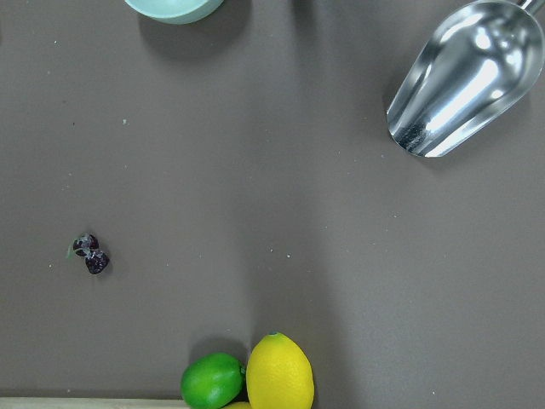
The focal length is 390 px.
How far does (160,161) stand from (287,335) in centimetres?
24.0

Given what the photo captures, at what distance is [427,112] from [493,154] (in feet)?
0.25

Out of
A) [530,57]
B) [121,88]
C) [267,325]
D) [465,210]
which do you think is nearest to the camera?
[530,57]

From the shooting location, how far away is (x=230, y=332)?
437 millimetres

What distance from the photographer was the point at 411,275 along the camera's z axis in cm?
39.8

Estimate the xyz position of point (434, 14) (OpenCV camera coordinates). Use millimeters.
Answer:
(160, -187, 391)

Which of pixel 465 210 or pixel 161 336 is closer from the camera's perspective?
pixel 465 210

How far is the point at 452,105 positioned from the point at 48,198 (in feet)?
1.52

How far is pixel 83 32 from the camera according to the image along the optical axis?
0.47 m

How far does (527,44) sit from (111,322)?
0.52 meters

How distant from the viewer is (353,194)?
40.9 cm

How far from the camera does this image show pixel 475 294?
1.267ft

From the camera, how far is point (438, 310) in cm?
39.3

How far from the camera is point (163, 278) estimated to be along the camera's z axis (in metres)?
0.45

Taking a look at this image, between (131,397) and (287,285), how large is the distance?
0.762ft

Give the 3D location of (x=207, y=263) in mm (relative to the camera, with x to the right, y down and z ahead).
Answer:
(-74, 68, 441)

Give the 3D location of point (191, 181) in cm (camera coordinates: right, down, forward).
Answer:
(-9.3, -2.5, 44.5)

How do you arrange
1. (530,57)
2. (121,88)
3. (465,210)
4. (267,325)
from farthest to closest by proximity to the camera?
(121,88) > (267,325) > (465,210) > (530,57)

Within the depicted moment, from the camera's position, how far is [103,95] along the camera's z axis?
0.47 metres

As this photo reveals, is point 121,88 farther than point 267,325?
Yes

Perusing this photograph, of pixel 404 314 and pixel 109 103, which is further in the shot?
pixel 109 103

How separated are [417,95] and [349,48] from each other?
88 mm

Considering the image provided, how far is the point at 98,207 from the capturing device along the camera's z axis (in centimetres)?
46.8
